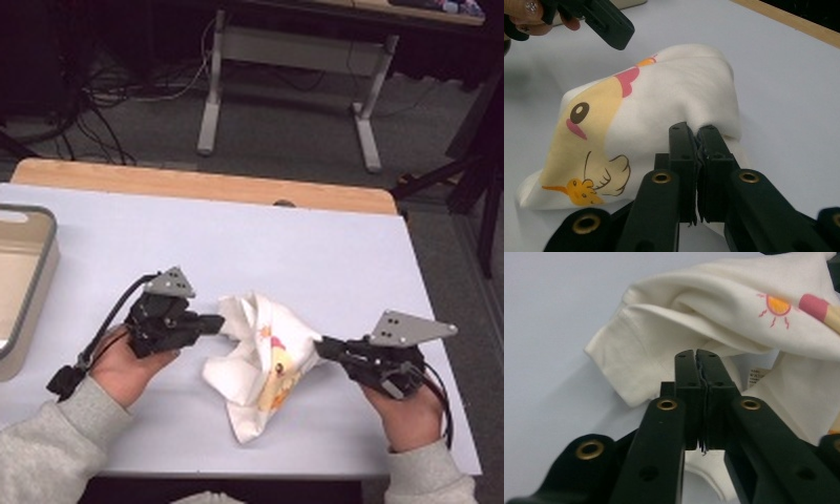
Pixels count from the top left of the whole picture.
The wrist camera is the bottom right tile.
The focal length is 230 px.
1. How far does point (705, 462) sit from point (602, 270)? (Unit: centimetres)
24.5 cm
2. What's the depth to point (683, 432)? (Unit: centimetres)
6.5 cm
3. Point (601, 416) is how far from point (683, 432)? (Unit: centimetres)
12.2 cm
